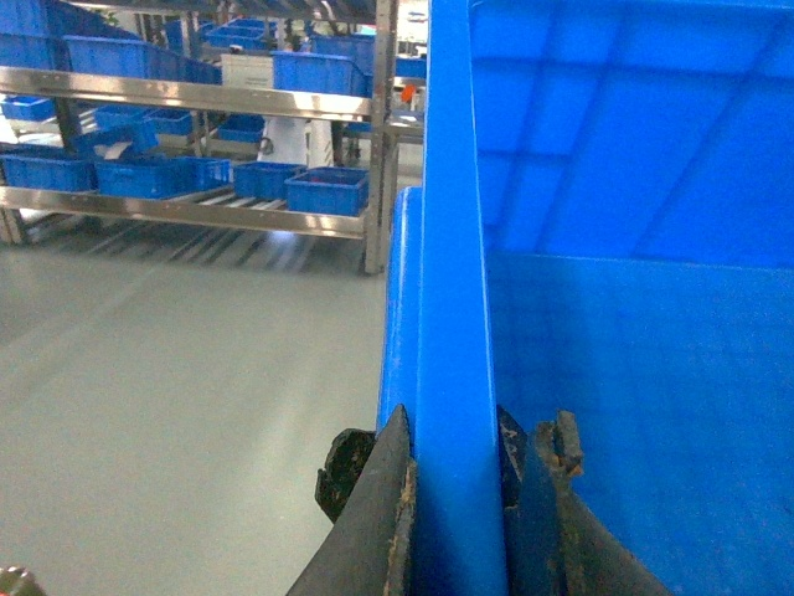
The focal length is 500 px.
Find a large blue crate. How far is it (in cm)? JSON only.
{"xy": [299, 71], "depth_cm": 191.0}
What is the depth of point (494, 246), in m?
0.316
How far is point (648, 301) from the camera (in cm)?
30.3
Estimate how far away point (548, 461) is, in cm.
7.7
